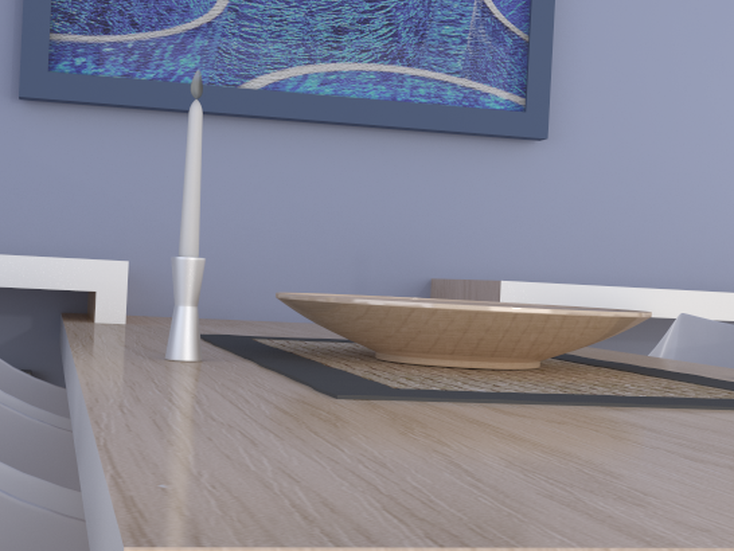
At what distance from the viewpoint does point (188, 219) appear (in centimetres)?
140

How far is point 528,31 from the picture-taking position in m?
2.92

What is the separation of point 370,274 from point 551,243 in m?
0.48

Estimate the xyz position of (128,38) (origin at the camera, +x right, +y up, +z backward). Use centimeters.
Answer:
(-54, 53, -267)

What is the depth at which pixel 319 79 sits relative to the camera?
2781 mm

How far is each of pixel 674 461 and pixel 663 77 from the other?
247 cm

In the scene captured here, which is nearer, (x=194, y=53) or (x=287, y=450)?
(x=287, y=450)

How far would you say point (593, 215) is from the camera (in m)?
3.04

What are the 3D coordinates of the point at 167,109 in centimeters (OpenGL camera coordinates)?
(-46, 38, -270)

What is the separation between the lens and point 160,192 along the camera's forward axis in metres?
2.76

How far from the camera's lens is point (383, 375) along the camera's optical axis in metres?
1.32

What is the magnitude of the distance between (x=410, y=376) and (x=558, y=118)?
1816 millimetres

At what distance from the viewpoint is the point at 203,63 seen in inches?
107

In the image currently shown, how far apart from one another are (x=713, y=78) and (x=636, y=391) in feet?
6.68

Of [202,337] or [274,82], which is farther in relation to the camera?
[274,82]

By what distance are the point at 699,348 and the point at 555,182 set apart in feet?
2.38

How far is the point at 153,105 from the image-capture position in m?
2.68

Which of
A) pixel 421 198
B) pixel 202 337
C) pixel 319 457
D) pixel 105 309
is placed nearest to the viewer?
pixel 319 457

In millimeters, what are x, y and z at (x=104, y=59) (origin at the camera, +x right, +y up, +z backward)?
(-589, 483, -2653)

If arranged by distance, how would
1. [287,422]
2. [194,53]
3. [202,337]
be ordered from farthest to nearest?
[194,53] > [202,337] > [287,422]

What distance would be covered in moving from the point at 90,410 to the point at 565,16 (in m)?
2.38

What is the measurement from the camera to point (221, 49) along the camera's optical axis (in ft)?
8.93
